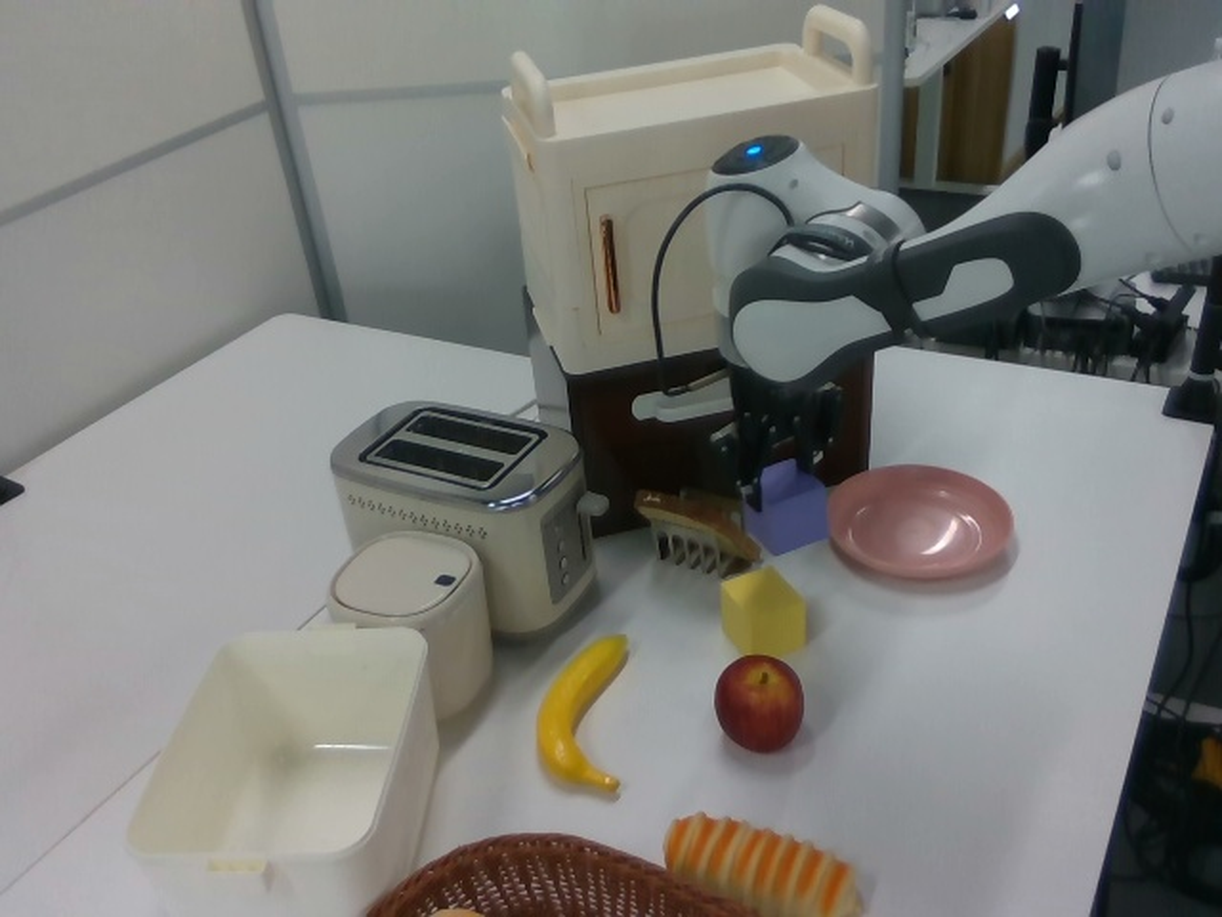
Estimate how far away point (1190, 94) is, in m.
0.65
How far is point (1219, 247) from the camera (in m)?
0.67
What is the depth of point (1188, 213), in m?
0.65
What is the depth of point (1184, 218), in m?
0.66
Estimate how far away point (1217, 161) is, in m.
0.63
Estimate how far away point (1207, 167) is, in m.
0.64
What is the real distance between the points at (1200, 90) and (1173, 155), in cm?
3.7
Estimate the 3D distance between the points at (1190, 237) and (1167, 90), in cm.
8.4
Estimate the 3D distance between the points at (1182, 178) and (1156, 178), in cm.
1.5
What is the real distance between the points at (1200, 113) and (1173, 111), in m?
0.02
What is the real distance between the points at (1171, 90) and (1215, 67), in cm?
2.4
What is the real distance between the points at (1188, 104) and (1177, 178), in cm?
4.1
